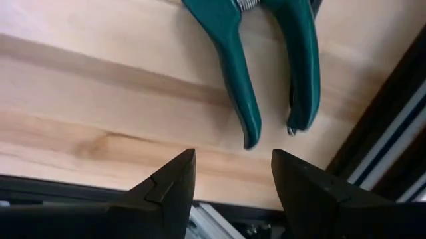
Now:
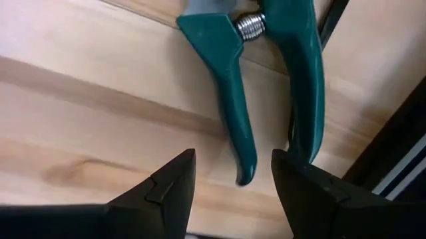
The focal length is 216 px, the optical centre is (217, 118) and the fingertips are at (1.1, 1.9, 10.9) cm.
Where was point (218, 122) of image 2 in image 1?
[224, 91]
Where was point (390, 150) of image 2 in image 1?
[387, 109]
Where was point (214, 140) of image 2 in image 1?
[222, 109]
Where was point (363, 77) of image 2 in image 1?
[357, 41]
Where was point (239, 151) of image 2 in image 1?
[245, 118]
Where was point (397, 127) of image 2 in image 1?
[393, 87]
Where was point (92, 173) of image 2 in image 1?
[115, 146]
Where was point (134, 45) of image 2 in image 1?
[145, 23]
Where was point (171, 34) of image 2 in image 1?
[177, 11]
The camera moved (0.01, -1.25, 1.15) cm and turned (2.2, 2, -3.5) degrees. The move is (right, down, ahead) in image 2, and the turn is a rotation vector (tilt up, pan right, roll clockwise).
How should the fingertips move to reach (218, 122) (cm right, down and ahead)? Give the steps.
Match in image 1: (224, 91)
Lens distortion: small
Corrected for the turn = (224, 91) rotated by (-2.2, -2, 3.5) degrees = (218, 100)
Disparity in y = 100 - 122 = -22 px
Pixels from centre = 100 - 118 = -18 px
Depth = (focal length * move down - pixels from centre * move ahead) / disparity = (216 * (-1.25) - (-18) * 1.15) / (-22) = (-270 - (-20.7)) / (-22) = -249.3 / (-22) = 11.3 cm
Right of the camera = (x - centre x) * depth / focal length = (218 - 217) * 11.3 / 216 = 0.1 cm
Down from the camera = (y - centre y) * depth / focal length = (122 - 118) * 11.3 / 216 = 0.2 cm
From the fingertips = (right, down, depth) - fingertips = (0.1, 0.2, 11.3) - (1.1, 1.9, 10.9) = (-1.0, -1.7, 0.4) cm
Would closing now pinch that exact spot? maybe
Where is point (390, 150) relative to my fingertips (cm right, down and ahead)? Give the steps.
Match in image 1: (387, 109)
Lens distortion: small
Corrected for the turn = (387, 109) rotated by (-2.2, -2, 3.5) degrees = (375, 127)
Disparity in y = 127 - 150 = -23 px
Pixels from centre = 127 - 118 = 9 px
Depth = (focal length * move down - pixels from centre * move ahead) / disparity = (216 * (-1.25) - 9 * 1.15) / (-23) = (-270 - 10.35) / (-23) = -280.35 / (-23) = 12.2 cm
Right of the camera = (x - centre x) * depth / focal length = (390 - 217) * 12.2 / 216 = 9.8 cm
Down from the camera = (y - centre y) * depth / focal length = (150 - 118) * 12.2 / 216 = 1.8 cm
From the fingertips = (right, down, depth) - fingertips = (9.8, 1.8, 12.2) - (1.1, 1.9, 10.9) = (8.7, -0.1, 1.3) cm
Would closing now pinch that exact spot? no
